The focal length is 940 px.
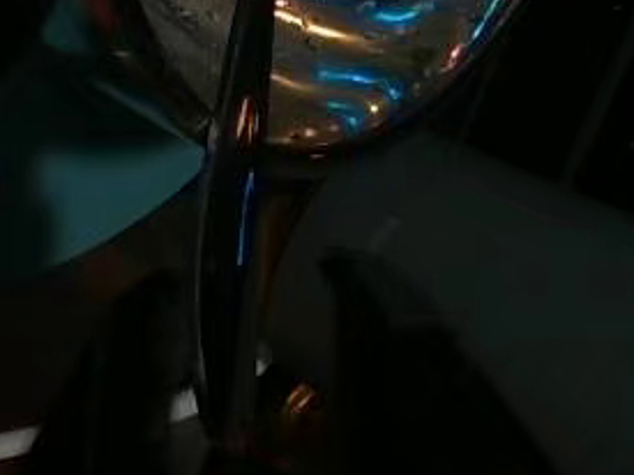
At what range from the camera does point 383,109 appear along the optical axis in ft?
0.55

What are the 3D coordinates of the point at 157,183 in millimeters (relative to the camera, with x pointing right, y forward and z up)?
(-34, 195, 11)

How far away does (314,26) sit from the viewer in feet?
0.53

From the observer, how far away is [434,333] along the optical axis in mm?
96

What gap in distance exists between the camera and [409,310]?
0.323ft

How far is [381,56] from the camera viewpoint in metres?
0.17

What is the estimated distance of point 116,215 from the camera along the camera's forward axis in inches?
7.51

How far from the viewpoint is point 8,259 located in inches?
6.83

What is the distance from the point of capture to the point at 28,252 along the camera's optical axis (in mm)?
177

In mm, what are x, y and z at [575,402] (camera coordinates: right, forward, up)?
(75, 303, -48)

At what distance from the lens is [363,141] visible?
16.5cm
